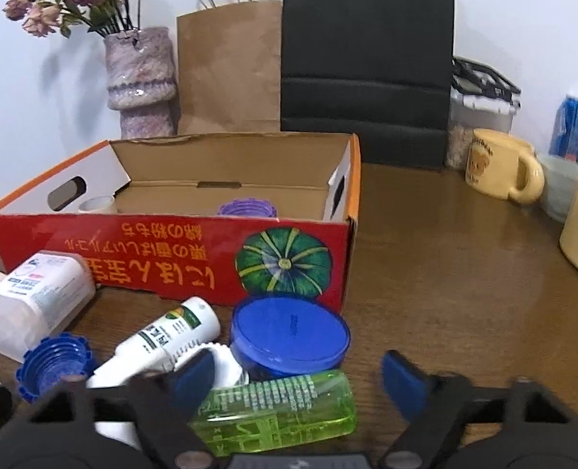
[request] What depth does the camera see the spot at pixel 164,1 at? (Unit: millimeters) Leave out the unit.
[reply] 584
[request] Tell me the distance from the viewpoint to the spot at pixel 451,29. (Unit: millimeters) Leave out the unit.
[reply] 417
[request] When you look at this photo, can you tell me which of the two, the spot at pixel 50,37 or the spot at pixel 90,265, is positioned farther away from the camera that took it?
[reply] spot at pixel 50,37
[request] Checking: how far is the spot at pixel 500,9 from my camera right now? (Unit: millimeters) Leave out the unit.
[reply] 462
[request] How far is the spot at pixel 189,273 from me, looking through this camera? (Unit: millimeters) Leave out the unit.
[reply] 233
